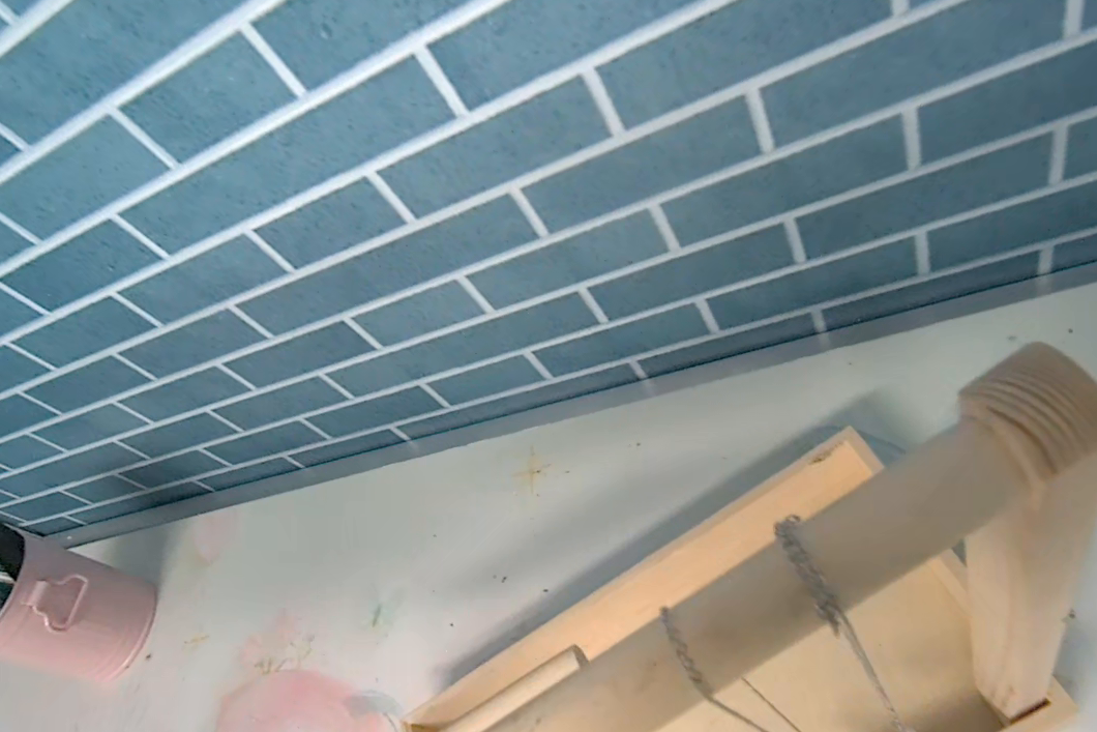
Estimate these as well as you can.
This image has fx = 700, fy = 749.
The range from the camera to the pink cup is 57.6 centimeters.
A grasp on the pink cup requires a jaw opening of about 11.1 centimeters.
